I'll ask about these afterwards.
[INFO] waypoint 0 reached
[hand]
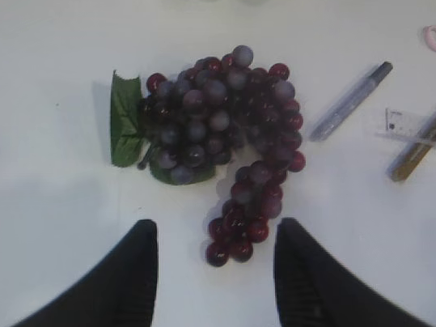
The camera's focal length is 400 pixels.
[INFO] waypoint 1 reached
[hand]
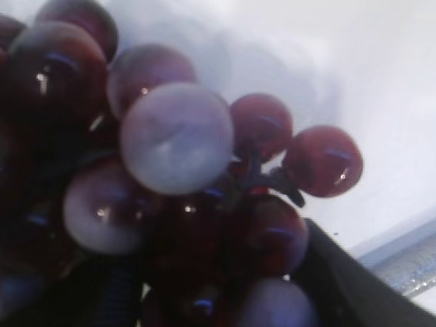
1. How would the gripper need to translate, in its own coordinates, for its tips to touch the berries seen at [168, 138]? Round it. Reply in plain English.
For the jaws to reach the berries seen at [168, 138], they need to travel 1 centimetre to the left, 5 centimetres up and 3 centimetres back.
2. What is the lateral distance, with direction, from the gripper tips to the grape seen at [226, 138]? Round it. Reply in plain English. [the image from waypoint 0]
In the left-right direction, the grape seen at [226, 138] is displaced from the claw by 1 centimetre to the right.
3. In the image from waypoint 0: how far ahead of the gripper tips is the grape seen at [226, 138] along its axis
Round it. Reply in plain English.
Counting only the direction the gripper points, the grape seen at [226, 138] is ahead of the jaw tips by 20 centimetres.
